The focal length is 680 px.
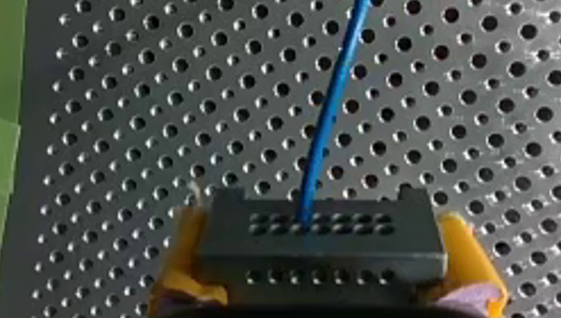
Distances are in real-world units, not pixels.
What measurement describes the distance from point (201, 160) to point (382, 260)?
0.296 metres

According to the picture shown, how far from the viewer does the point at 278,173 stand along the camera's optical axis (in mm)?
398

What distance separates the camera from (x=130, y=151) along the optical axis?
413 millimetres

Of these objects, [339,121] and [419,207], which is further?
[339,121]

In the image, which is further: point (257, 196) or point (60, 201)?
point (60, 201)

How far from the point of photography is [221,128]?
0.398m

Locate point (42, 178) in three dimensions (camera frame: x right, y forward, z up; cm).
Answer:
(-14.6, 43.0, -1.2)

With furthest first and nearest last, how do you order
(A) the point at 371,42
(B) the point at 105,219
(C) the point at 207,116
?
(B) the point at 105,219, (C) the point at 207,116, (A) the point at 371,42

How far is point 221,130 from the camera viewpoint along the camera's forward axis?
39.8 centimetres

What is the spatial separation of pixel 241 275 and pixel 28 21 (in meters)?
0.329

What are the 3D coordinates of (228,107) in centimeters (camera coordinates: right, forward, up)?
(-3.0, 39.1, 2.9)

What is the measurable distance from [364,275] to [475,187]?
0.274 m

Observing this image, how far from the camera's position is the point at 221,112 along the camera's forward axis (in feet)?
1.289

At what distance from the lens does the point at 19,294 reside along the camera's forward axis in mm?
458

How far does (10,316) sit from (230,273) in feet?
1.295

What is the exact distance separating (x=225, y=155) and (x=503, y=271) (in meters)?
0.172

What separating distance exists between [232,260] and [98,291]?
1.152ft

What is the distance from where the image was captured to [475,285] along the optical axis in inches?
4.52

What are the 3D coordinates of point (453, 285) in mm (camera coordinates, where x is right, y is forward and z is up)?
(29, 115, -21)

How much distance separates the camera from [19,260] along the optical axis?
45.1 cm

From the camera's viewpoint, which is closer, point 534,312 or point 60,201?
point 534,312

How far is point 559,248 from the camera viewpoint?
0.377 meters

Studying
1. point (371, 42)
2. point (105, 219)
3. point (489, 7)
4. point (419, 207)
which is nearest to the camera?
point (419, 207)
